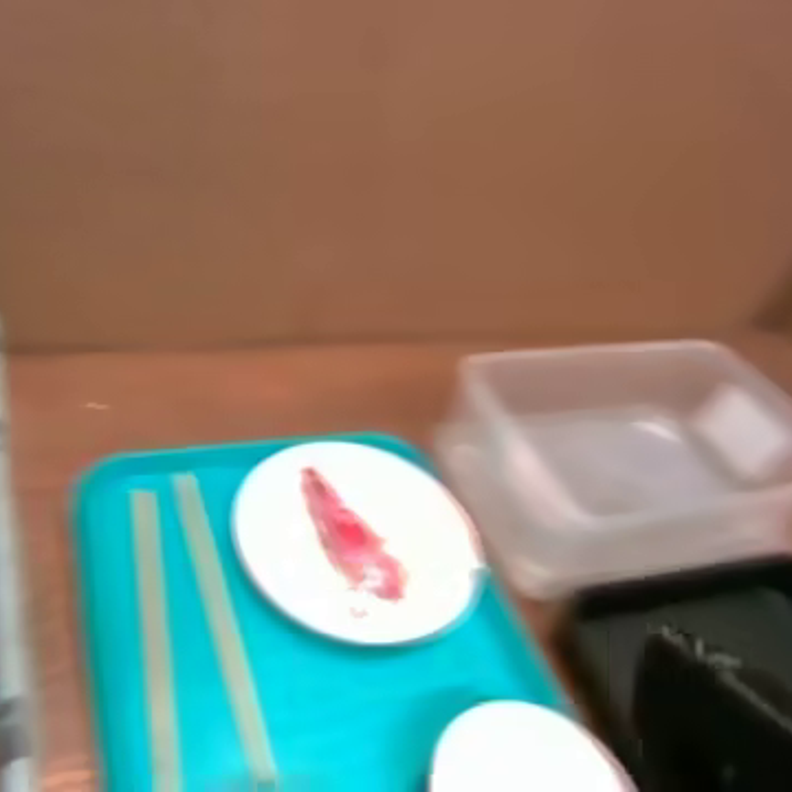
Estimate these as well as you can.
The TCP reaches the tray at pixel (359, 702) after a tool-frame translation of 4cm to the right, 32cm down and 27cm forward.
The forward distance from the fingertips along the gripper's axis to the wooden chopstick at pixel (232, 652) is 28cm.
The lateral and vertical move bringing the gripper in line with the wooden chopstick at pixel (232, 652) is 4cm to the left and 29cm down.
